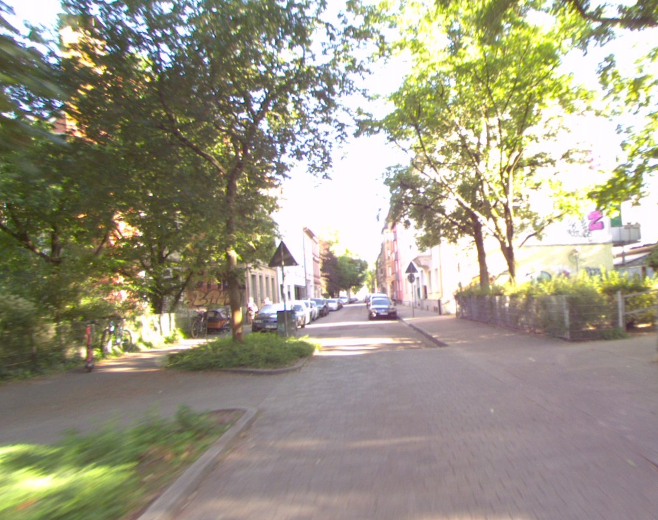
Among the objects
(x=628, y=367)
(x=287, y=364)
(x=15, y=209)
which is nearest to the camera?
(x=628, y=367)

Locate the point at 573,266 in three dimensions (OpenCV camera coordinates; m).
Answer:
(15.42, 0.24, 27.48)

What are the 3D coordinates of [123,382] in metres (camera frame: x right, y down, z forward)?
(-4.17, 2.71, 11.93)

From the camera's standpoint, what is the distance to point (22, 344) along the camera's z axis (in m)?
13.0

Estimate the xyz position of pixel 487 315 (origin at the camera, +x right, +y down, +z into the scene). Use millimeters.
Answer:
(6258, 2130, 17826)

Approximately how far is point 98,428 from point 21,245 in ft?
49.0

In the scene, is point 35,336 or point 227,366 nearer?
point 227,366

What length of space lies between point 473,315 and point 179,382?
43.0 feet

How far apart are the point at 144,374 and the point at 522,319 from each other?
10.1 metres

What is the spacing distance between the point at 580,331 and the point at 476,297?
358 inches

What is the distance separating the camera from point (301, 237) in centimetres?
6096

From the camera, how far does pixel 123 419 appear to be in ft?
25.9

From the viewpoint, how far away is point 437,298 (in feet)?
103

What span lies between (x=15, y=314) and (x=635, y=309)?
14.6 metres

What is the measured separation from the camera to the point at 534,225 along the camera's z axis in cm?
2360

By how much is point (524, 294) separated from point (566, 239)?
16761 mm

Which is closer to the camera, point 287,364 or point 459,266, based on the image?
point 287,364

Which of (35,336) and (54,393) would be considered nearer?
(54,393)

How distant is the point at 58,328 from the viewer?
14.3 meters

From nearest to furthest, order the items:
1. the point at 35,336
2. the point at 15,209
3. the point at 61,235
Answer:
1. the point at 35,336
2. the point at 15,209
3. the point at 61,235

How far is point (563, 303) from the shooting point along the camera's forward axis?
34.3 ft

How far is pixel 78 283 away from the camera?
17150mm

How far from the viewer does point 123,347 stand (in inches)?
676
